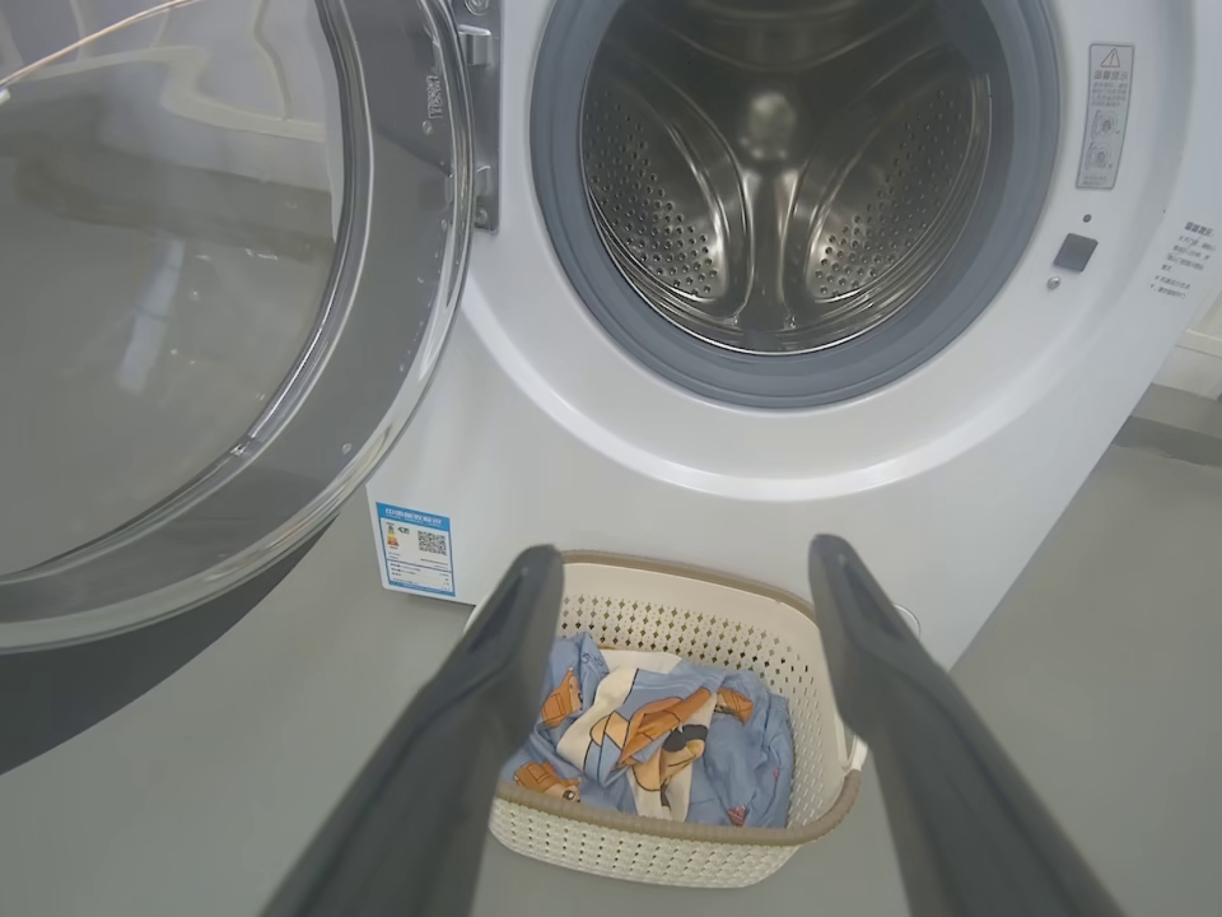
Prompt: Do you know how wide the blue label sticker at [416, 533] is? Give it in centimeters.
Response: about 6.4 centimeters

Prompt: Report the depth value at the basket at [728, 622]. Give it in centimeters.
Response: about 56.4 centimeters

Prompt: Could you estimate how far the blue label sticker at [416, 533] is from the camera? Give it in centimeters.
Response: about 55.1 centimeters

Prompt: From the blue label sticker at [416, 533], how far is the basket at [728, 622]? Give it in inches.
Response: about 11.2 inches

